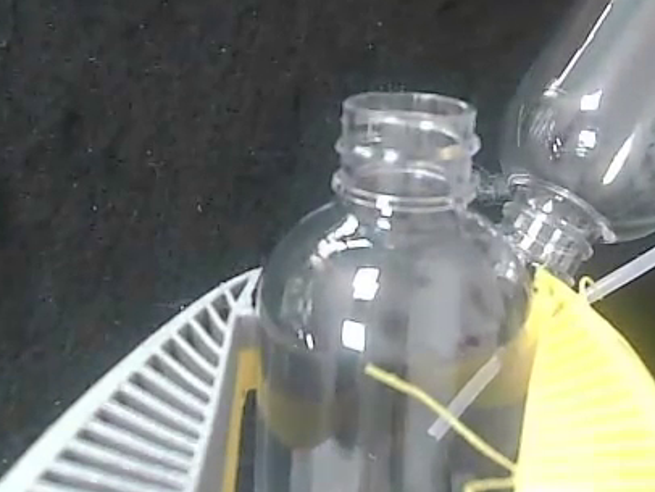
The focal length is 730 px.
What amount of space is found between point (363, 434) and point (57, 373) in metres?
0.097

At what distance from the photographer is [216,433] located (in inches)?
3.84

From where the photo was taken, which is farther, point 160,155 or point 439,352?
point 160,155

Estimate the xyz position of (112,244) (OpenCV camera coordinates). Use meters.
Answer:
(-0.052, -0.001, 0.182)

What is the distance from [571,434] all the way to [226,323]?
2.06 inches

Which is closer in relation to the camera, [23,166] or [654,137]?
[654,137]

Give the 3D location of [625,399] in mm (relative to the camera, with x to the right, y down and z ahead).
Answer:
(39, 20, 95)

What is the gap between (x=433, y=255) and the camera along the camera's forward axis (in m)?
0.108

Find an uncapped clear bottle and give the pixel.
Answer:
(397,358)

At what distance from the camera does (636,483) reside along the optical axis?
0.276ft

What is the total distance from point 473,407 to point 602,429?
0.062 feet

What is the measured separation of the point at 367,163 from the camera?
0.109 m

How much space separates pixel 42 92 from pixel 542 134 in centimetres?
12.9

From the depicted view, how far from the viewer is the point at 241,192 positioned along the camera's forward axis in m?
0.179

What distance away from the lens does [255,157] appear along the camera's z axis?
18.0 centimetres

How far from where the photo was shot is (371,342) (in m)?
0.104

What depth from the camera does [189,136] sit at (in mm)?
185
